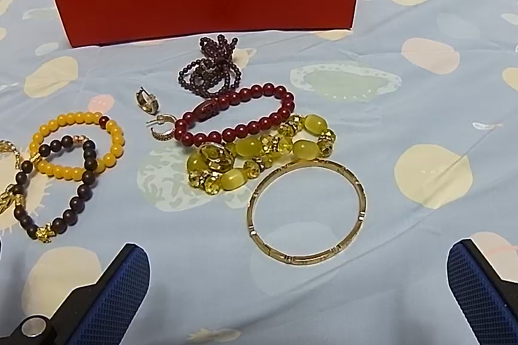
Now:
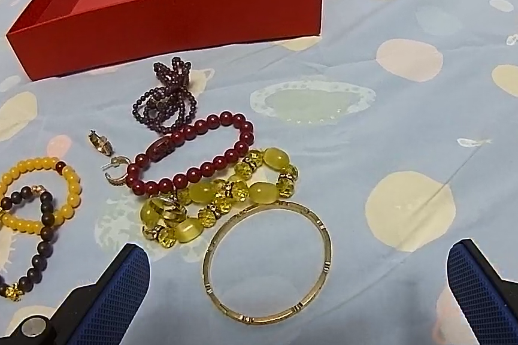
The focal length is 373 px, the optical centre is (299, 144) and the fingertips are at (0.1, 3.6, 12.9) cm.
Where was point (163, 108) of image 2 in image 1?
[208, 77]
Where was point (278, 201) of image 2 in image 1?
[318, 159]
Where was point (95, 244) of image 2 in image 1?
[137, 190]
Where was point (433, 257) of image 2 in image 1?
[455, 215]
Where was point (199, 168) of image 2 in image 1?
[246, 125]
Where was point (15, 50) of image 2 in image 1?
[61, 15]
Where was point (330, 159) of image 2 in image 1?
[364, 129]
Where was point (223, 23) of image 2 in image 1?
[263, 10]
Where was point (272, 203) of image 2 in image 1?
[312, 160]
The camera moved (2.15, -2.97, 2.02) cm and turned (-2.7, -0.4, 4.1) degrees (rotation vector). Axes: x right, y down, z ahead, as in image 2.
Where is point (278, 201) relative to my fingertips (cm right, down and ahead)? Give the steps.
Same point in image 1: (318, 159)
Lens distortion: small
With the camera's turn undone = (318, 159) rotated by (2.7, 0.4, -4.1) degrees = (321, 140)
Shift in y = 140 − 201 = -61 px
Pixels from centre = 140 − 144 = -4 px
Depth = (focal length × move down − pixels from centre × move ahead) ÷ shift = (373 × (-2.97) − (-4) × 2.02) ÷ (-61) = (-1107.81 − (-8.08)) ÷ (-61) = -1099.73 ÷ (-61) = 18.0 cm
Right of the camera = (x − centre x) × depth ÷ focal length = (278 − 299) × 18.0 ÷ 373 = -1.0 cm
Down from the camera = (y − centre y) × depth ÷ focal length = (201 − 144) × 18.0 ÷ 373 = 2.8 cm
From the fingertips = (right, down, depth) − fingertips = (-1.0, 2.8, 18.0) − (0.1, 3.6, 12.9) = (-1.1, -0.8, 5.1) cm
Between the fingers? no
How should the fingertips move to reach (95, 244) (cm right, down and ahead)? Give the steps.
Same point in image 1: (137, 190)
Lens distortion: too large to triangulate
Depth by eye ≈ 16.5 cm
Right of the camera ≈ -10.4 cm
Down from the camera ≈ 5.1 cm
From the fingertips = (right, down, depth) − fingertips = (-10.4, 5.1, 16.5) − (0.1, 3.6, 12.9) = (-10.5, 1.5, 3.6) cm
Between the fingers? no
